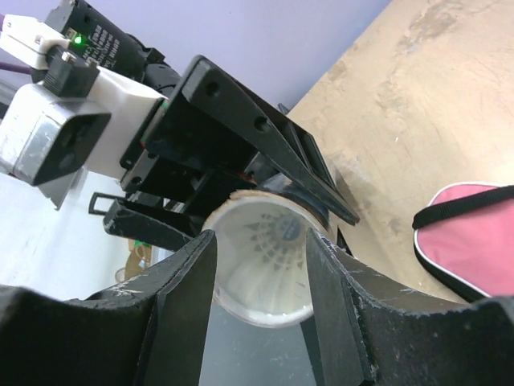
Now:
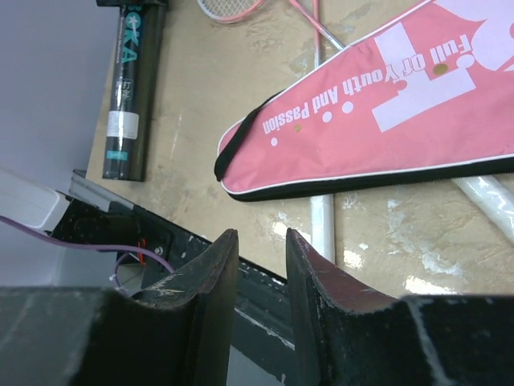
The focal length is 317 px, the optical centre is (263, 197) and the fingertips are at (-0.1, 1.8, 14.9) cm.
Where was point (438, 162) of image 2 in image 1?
out of view
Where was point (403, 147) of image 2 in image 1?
out of view
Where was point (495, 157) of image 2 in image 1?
out of view
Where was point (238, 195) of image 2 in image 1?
[427, 261]
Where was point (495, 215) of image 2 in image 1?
out of view
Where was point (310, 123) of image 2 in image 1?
out of view
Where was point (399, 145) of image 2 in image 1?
out of view
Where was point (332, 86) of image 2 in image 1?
out of view
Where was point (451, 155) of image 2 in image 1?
out of view
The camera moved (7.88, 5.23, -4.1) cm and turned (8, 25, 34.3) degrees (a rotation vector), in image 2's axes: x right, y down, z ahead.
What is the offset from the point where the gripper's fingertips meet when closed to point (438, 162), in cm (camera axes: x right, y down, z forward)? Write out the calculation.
In image 1: out of view, so can't triangulate
Estimated depth ≈ 26.9 cm
Right of the camera ≈ 15.1 cm
Down from the camera ≈ -3.0 cm
From the fingertips = (right, down, depth) - fingertips = (15.1, -3.0, 26.9) - (-0.1, 1.8, 14.9) = (15.2, -4.8, 12.0) cm
Is that point where the fingertips would close? no
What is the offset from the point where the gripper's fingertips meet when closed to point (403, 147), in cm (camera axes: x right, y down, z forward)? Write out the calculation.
In image 1: out of view, so can't triangulate
Estimated depth ≈ 28.7 cm
Right of the camera = (x - centre x) · depth / focal length = (403 - 263) · 28.7 / 317 = 12.7 cm
Down from the camera = (y - centre y) · depth / focal length = (147 - 197) · 28.7 / 317 = -4.5 cm
From the fingertips = (right, down, depth) - fingertips = (12.7, -4.5, 28.7) - (-0.1, 1.8, 14.9) = (12.8, -6.3, 13.8) cm
Is that point where the fingertips would close? no
